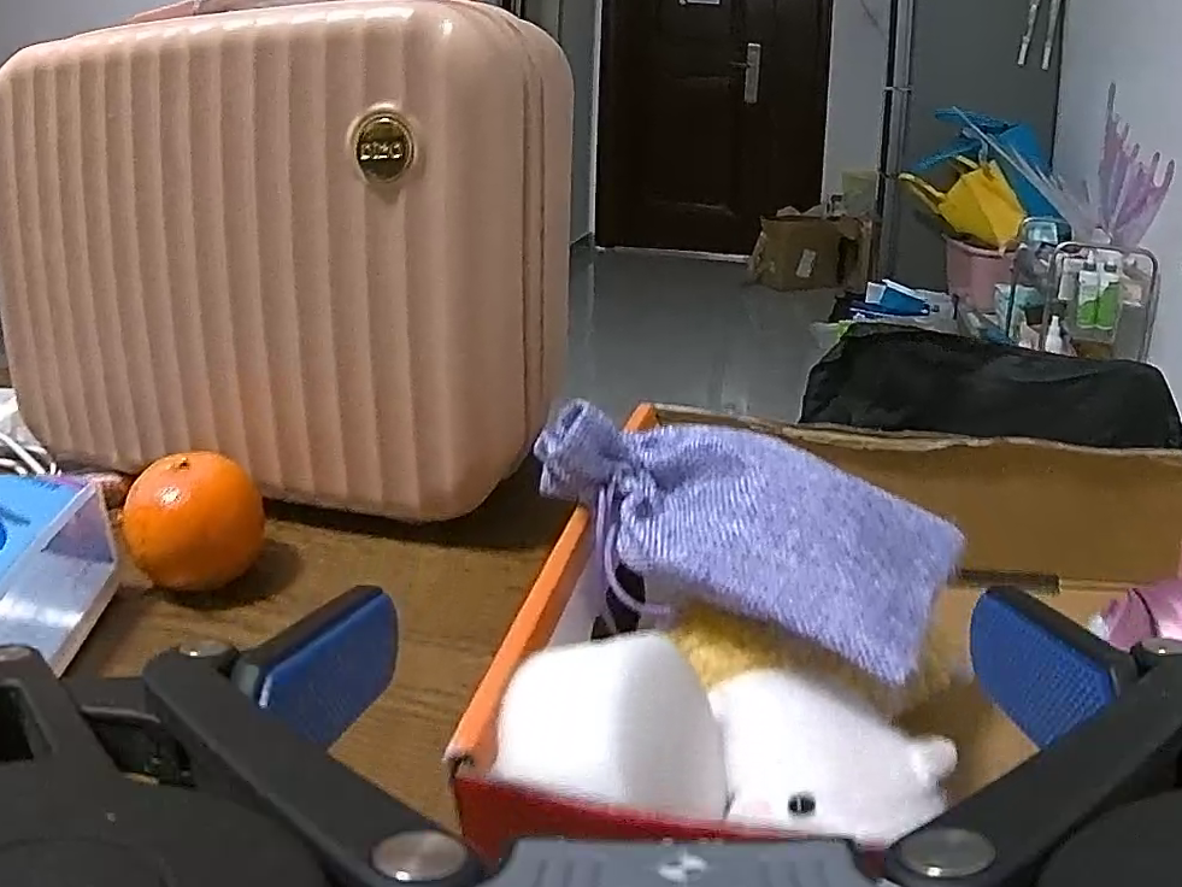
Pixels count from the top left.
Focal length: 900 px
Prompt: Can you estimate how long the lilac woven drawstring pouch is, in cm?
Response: I'd guess 12.1 cm.

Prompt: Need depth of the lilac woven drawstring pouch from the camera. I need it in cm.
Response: About 23.6 cm.

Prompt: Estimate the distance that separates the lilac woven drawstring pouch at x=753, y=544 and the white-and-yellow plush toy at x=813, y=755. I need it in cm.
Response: They're about 5.8 cm apart.

